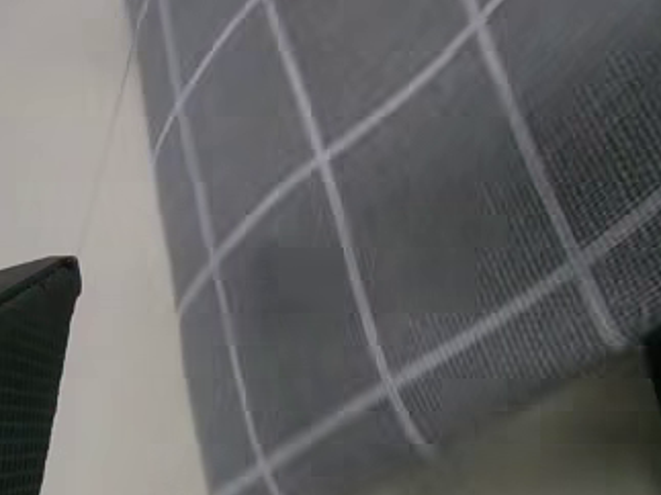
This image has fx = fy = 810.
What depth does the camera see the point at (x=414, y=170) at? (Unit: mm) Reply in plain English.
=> The estimated depth of the point at (x=414, y=170) from the camera is 111 mm.
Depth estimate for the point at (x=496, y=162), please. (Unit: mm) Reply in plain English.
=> Relative to the camera, the point at (x=496, y=162) sits at a depth of 99 mm.
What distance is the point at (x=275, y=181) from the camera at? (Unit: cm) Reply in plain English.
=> In this image, the depth of the point at (x=275, y=181) is roughly 13.7 cm.
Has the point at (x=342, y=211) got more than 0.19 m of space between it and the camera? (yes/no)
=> No
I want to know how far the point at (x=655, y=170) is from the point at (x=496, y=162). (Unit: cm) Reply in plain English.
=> Going straight from the point at (x=655, y=170) to the point at (x=496, y=162) covers 2.1 cm.
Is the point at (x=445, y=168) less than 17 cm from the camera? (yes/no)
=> Yes
